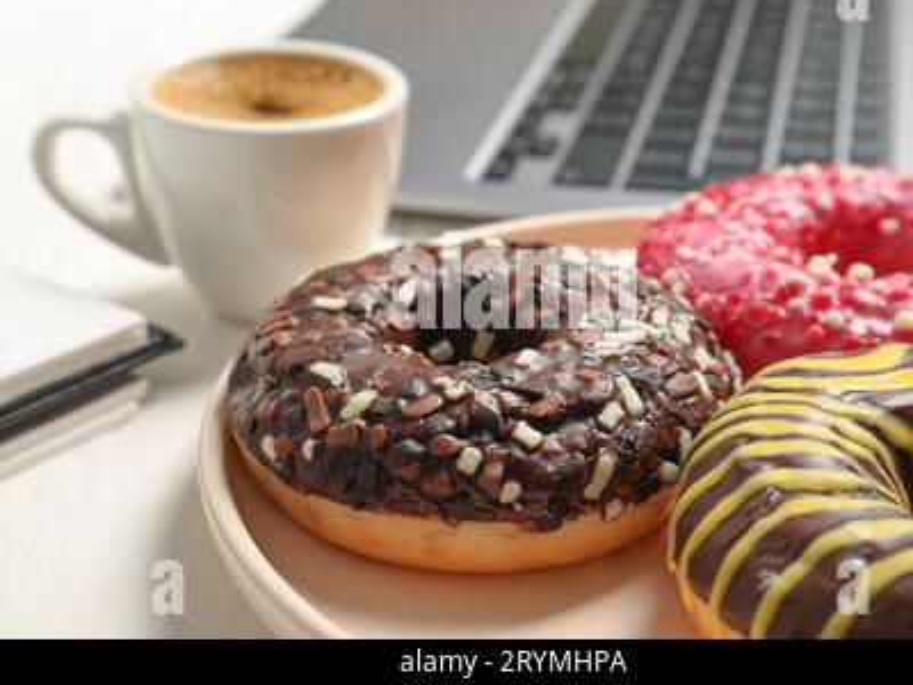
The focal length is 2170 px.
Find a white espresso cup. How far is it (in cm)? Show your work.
Position in the image: (240, 183)
Edge pixels: (58, 202), (396, 170)
Apparent size = sqrt((396 - 58)**2 + (202 - 170)**2) = 340 px
Actual size ~ 7.7 cm
Distance = focal length * actual size / apparent size = 2170 * 7.7 / 340 = 49.1 cm
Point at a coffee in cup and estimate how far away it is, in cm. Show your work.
Position in the image: (268, 87)
Edge pixels: (151, 87), (382, 85)
Apparent size = sqrt((382 - 151)**2 + (87 - 85)**2) = 231 px
Actual size ~ 5.4 cm
Distance = focal length * actual size / apparent size = 2170 * 5.4 / 231 = 50.7 cm
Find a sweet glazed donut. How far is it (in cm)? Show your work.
Position in the image: (475, 416)
Edge pixels: (229, 416), (731, 393)
Apparent size = sqrt((731 - 229)**2 + (416 - 393)**2) = 503 px
Actual size ~ 9.3 cm
Distance = focal length * actual size / apparent size = 2170 * 9.3 / 503 = 40.1 cm
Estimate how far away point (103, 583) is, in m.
0.414
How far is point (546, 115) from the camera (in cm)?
61.1
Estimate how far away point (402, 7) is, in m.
0.704
